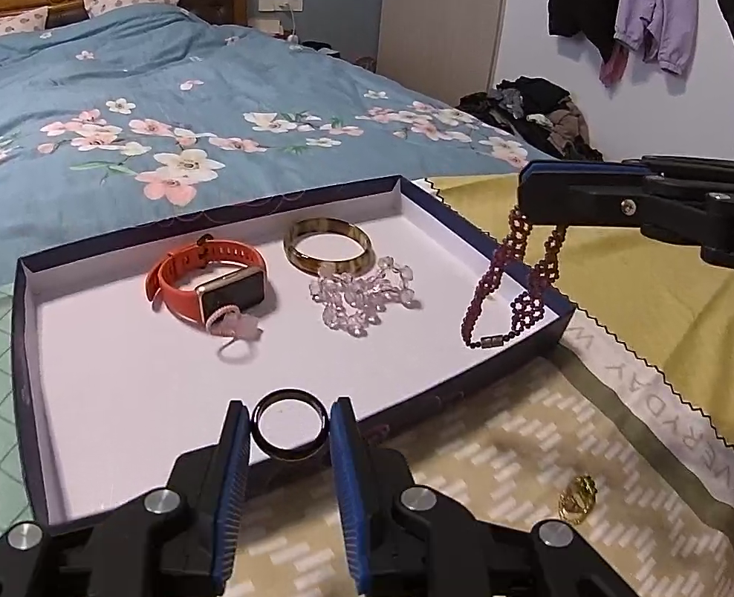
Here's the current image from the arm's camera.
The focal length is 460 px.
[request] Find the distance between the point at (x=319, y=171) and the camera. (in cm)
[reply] 59.1 cm
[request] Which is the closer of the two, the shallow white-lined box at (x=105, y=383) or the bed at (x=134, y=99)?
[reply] the shallow white-lined box
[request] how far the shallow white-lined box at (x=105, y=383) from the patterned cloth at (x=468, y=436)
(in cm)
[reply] 18.7 cm
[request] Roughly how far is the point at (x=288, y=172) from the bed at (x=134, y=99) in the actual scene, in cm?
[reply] 47.8 cm
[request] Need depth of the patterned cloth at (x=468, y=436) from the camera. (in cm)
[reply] 22.0 cm
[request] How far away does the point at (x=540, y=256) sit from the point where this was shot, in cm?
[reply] 36.8 cm
